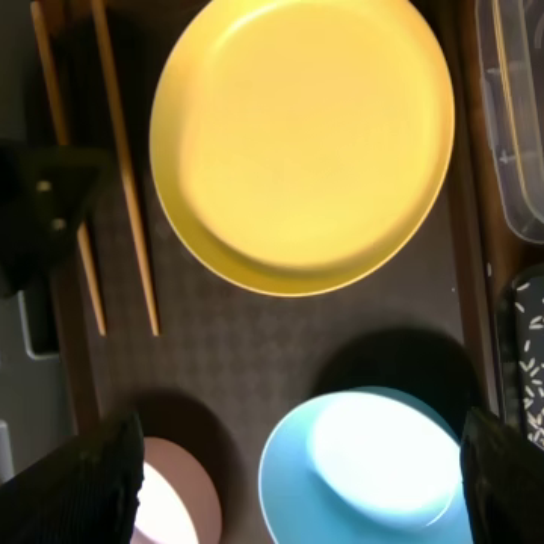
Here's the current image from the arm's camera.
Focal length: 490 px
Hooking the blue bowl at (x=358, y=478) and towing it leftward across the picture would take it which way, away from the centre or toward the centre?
Toward the centre
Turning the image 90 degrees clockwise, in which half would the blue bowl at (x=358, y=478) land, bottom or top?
Bottom
